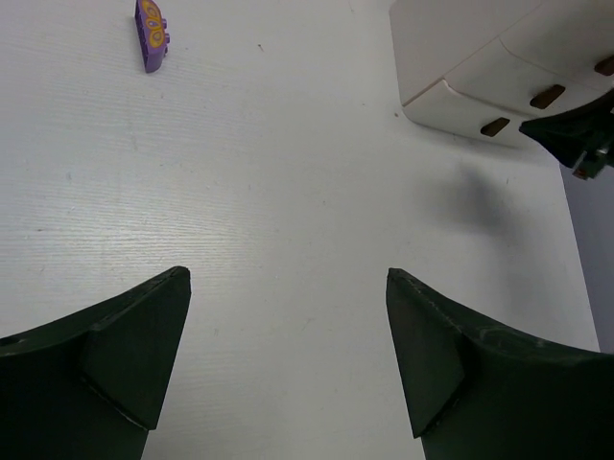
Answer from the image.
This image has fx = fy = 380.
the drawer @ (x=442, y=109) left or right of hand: right
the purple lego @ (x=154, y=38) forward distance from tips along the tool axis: 28.5 centimeters
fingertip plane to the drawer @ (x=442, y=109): 36.6 centimeters
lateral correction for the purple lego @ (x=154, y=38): left
